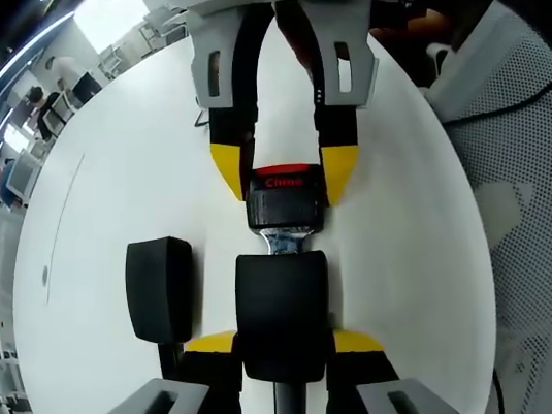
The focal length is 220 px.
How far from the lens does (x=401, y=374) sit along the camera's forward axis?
0.09 meters

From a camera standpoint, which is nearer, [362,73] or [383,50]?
[362,73]

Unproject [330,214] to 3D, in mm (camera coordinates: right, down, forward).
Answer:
(37, 5, 146)

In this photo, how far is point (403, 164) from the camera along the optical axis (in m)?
0.15

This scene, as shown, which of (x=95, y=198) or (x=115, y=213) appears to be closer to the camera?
(x=115, y=213)

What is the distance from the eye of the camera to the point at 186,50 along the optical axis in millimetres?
377

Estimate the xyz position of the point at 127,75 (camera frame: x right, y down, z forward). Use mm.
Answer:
(-438, -399, 450)

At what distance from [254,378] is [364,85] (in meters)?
0.17

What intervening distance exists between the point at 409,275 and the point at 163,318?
0.16 metres

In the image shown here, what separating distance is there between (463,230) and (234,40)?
19.4 cm

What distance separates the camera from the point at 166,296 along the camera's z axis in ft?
0.39

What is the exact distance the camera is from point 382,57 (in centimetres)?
21.9

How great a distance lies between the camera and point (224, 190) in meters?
0.17

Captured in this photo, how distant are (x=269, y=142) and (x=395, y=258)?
13.5 cm

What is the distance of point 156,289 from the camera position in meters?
0.12

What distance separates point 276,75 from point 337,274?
229mm

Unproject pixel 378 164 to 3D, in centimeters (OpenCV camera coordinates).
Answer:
(7.8, -3.4, 15.4)

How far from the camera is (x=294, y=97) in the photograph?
205mm

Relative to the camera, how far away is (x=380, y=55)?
0.22 metres

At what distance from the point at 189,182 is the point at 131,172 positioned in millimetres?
102

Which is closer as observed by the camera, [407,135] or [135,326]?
[135,326]

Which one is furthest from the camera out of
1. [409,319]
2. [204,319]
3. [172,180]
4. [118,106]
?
[118,106]

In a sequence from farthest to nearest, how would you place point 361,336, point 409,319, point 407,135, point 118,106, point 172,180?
point 118,106, point 172,180, point 407,135, point 409,319, point 361,336
